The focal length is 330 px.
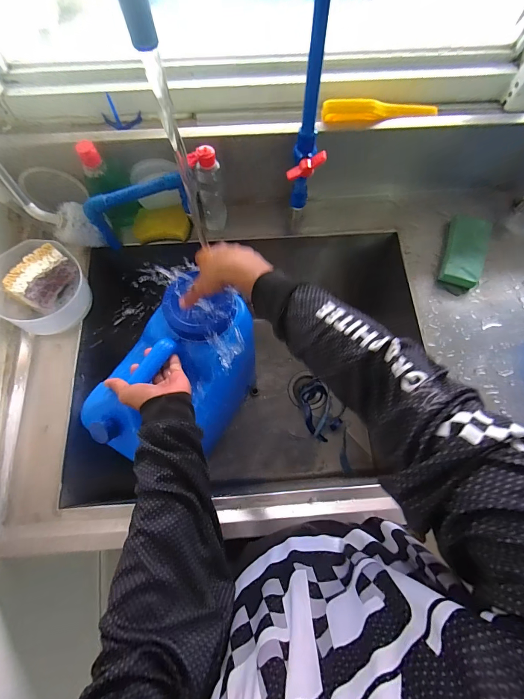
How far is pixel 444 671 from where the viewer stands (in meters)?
0.163

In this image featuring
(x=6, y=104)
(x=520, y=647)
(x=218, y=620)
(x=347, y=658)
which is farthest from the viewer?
(x=6, y=104)

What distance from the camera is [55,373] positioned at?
55.4 centimetres

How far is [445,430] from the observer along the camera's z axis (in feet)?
0.736

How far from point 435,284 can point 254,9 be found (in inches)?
20.97

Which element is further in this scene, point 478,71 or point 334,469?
point 334,469

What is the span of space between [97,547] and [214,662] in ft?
0.887

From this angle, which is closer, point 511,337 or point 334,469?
point 511,337

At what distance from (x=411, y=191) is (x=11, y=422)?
827mm

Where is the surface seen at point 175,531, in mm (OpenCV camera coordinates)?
(-89, 187, 336)

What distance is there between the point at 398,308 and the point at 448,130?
1.033ft

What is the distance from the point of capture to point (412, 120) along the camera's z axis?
0.551 m

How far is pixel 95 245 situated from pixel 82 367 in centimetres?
22.6

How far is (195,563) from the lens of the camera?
328 millimetres

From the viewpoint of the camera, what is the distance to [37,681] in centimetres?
48.2

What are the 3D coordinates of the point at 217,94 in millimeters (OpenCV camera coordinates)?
(-77, -442, 567)

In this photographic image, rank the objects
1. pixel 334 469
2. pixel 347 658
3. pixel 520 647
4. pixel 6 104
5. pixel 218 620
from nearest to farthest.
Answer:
1. pixel 520 647
2. pixel 347 658
3. pixel 218 620
4. pixel 6 104
5. pixel 334 469

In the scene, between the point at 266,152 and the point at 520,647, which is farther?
the point at 266,152

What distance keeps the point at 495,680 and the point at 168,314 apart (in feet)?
1.703

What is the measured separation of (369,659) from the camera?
19.2 cm

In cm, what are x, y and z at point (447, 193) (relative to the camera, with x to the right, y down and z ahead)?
(36.2, -30.4, 63.5)

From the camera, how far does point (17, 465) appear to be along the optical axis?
506mm

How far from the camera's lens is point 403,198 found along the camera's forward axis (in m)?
0.662
